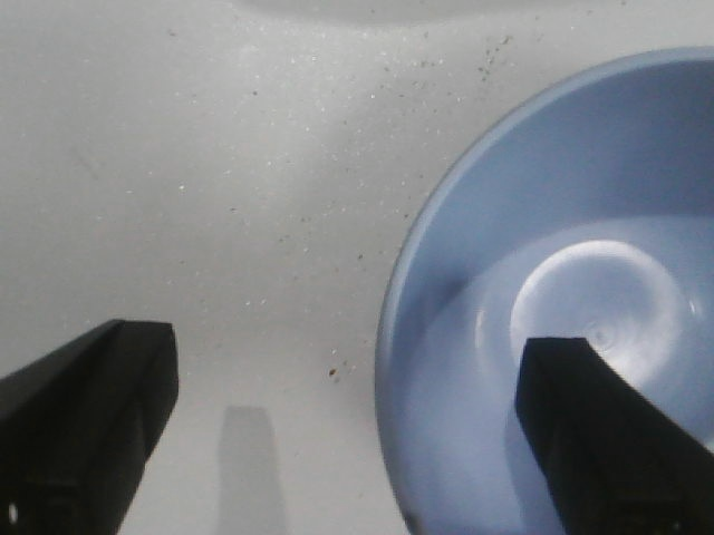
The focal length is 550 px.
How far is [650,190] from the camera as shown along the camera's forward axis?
0.156m

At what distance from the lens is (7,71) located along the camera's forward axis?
0.602 ft

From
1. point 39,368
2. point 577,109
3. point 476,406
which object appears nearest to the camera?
point 39,368

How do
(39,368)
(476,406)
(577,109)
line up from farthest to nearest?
(476,406)
(577,109)
(39,368)

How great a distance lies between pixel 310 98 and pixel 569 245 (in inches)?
3.77

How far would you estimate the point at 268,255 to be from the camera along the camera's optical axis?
0.585ft

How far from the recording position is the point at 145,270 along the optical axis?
18.0 centimetres

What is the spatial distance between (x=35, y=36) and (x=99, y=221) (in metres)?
0.066

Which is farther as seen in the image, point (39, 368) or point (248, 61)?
point (248, 61)

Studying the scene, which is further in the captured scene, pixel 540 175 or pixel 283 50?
pixel 283 50

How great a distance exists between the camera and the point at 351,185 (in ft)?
0.582

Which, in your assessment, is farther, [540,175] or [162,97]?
[162,97]

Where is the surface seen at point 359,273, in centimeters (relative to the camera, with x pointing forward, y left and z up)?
(17.7, -0.1, -1.0)

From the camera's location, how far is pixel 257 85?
18.0cm

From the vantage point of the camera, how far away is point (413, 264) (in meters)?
0.121

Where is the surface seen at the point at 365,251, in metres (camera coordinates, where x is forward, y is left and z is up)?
(0.177, -0.002, -0.003)

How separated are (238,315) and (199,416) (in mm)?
35

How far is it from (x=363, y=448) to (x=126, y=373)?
10.5 centimetres

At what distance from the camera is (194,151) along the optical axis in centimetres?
18.0

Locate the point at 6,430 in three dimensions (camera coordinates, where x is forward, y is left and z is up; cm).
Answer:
(7.2, 4.6, -2.5)

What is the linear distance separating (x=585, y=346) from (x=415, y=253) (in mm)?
38

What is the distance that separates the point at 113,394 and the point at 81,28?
14.6 centimetres

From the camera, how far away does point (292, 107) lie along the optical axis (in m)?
0.179
